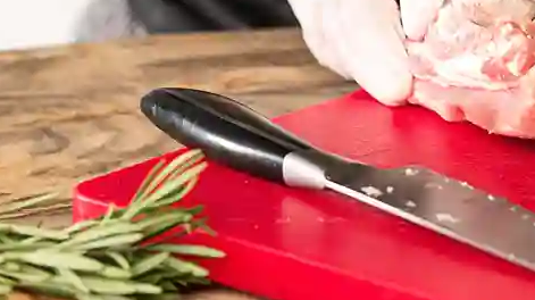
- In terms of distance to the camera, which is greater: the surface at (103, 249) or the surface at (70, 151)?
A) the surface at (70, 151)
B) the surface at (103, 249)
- A)
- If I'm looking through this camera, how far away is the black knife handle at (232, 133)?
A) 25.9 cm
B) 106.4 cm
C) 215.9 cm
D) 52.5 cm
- B)
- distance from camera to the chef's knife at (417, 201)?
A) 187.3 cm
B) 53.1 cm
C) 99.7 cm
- C)
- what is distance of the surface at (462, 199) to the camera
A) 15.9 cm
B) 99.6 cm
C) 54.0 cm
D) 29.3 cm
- B)
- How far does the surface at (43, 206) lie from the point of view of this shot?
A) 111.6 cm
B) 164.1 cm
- A)
